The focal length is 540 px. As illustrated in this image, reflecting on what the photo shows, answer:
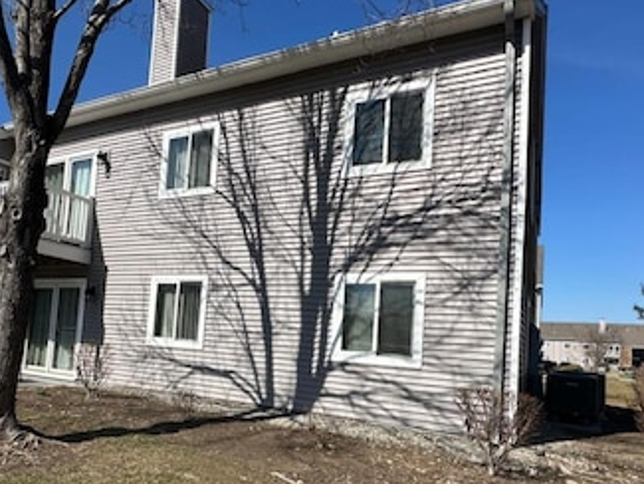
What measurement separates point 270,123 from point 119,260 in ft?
15.0

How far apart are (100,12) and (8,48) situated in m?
1.24

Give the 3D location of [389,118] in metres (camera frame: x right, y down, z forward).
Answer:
(1.04, -2.03, 9.77)

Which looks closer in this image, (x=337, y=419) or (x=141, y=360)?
(x=337, y=419)

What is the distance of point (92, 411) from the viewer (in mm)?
8337

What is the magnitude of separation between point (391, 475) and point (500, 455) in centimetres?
140

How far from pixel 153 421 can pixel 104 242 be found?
556 cm

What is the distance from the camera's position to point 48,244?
1105 centimetres

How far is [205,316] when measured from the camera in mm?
10567

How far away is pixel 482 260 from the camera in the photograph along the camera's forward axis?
8.58m

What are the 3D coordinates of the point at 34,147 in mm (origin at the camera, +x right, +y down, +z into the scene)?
(-3471, -1138, 6210)

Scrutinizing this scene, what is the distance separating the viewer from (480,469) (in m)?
6.96

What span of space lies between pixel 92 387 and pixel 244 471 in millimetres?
5990

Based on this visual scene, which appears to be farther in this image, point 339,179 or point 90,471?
point 339,179

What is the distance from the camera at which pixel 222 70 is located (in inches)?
422

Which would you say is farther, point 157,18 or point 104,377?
point 157,18

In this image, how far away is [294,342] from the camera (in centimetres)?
969

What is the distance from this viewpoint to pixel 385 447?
7770 millimetres

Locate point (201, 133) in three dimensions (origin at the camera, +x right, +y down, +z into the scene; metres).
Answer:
(-2.64, -2.26, 11.58)

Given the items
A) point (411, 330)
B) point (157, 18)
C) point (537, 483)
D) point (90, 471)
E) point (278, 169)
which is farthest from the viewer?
point (157, 18)

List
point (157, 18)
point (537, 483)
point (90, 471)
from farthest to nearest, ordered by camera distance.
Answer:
point (157, 18), point (537, 483), point (90, 471)

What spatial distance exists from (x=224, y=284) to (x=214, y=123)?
3.42m

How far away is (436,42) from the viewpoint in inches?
378
